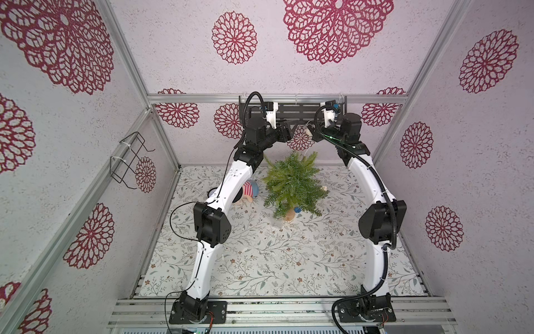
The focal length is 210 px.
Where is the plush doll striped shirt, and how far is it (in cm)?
(250, 188), 104.7 cm
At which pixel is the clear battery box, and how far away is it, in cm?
(274, 222), 96.2 cm
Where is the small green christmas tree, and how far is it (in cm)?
(292, 183), 76.4 cm
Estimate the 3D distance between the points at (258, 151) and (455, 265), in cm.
82.2
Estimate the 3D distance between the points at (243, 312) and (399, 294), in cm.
60.0
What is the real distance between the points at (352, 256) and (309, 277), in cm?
21.9
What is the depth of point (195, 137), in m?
1.123
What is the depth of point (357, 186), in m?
1.140
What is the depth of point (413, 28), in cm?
76.2
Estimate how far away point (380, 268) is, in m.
0.623
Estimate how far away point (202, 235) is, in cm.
61.6
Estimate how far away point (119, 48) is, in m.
0.771
